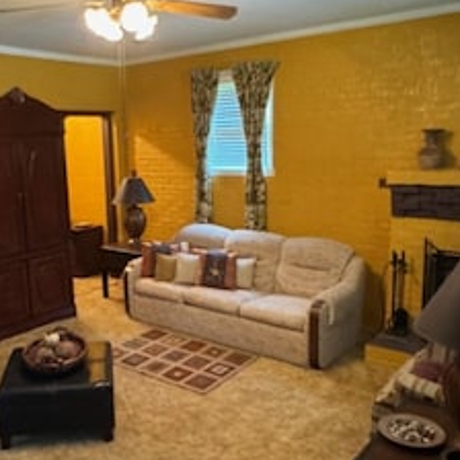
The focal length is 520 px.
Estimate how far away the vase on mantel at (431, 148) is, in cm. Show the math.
Edges: (432, 127), (432, 170)
Physical size ≈ 35.4 cm
Size in pixels = 170 - 127 = 43 px
Distance from the camera = focal length · physical size / size in pixels = 520 · 35.4 / 43 = 428.1 cm
